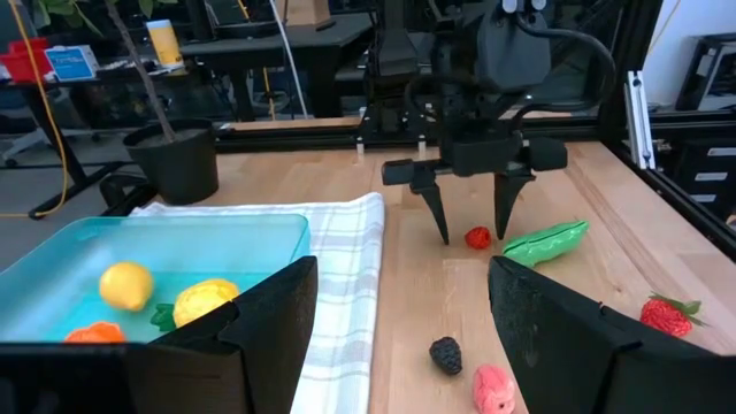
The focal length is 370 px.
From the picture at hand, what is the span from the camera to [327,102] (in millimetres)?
964

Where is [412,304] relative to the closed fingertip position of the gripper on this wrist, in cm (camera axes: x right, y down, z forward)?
(2.7, 6.7, 23.3)

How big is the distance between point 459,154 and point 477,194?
7.58 inches

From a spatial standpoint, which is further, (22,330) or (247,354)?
(22,330)

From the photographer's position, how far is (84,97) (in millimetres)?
3319

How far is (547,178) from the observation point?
52.7cm

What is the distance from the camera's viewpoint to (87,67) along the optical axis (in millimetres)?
1805

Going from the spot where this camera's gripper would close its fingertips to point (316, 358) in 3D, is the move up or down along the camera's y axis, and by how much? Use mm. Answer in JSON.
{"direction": "down", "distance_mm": 97}

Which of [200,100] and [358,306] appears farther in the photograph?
[200,100]

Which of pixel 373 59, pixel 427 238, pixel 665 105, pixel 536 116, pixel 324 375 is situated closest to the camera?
pixel 324 375

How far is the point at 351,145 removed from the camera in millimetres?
666

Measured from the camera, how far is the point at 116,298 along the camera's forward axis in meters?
0.33

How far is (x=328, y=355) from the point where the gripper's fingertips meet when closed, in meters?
0.21

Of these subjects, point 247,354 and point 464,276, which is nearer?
point 247,354

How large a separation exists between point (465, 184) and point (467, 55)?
0.25 meters

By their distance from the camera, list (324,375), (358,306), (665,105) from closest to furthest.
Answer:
(324,375) < (358,306) < (665,105)

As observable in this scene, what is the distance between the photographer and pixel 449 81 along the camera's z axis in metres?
0.33

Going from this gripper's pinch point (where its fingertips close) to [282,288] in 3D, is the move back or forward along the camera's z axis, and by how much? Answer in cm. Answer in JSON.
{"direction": "back", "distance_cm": 2.7}

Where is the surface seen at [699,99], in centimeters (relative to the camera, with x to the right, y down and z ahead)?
(251.9, -85.7, 282.8)

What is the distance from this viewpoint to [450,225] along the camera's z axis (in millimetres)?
444

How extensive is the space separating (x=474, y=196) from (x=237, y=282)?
314 mm

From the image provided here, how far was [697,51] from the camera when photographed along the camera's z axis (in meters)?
2.82

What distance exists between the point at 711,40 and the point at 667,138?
10.267ft

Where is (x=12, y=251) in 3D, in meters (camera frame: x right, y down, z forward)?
(-1.894, 0.212, 1.944)

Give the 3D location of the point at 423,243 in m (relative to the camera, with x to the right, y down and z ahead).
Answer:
(0.059, 0.036, 0.420)

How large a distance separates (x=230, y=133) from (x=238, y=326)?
2.417ft

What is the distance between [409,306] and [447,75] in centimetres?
21.1
